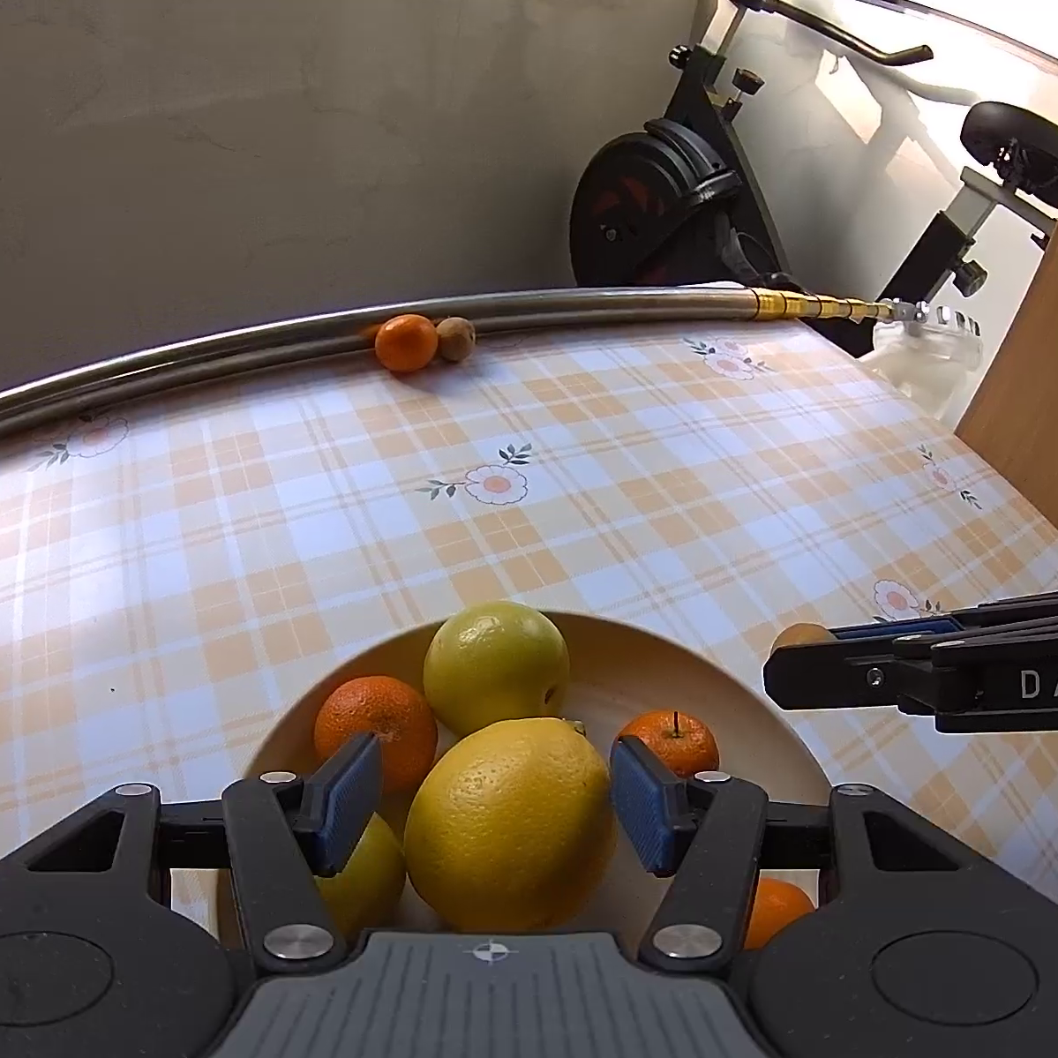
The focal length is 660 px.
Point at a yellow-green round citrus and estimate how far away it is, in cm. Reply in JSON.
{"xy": [497, 668], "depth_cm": 19.5}
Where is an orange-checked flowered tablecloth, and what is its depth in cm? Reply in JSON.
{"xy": [241, 542], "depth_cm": 27.9}
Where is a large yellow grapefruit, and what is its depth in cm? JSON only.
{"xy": [510, 825], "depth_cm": 12.5}
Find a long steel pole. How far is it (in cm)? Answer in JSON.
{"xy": [594, 306], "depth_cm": 44.8}
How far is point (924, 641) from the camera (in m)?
0.136
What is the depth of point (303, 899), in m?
0.069
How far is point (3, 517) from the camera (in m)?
0.272
